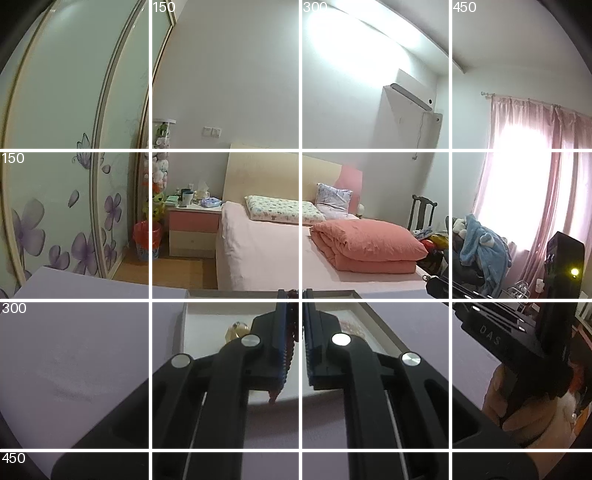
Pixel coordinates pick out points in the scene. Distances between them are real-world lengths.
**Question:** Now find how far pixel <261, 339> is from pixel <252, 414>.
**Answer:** 20 cm

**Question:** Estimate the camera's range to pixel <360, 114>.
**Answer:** 223 cm

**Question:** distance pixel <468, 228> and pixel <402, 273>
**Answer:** 96 cm

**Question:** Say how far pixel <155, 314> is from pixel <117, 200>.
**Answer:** 163 cm

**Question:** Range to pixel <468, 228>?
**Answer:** 166 cm

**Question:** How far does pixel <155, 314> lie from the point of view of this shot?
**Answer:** 30 cm

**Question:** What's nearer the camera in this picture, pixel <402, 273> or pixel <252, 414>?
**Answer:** pixel <252, 414>

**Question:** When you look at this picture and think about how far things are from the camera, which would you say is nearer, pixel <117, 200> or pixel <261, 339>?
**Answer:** pixel <261, 339>

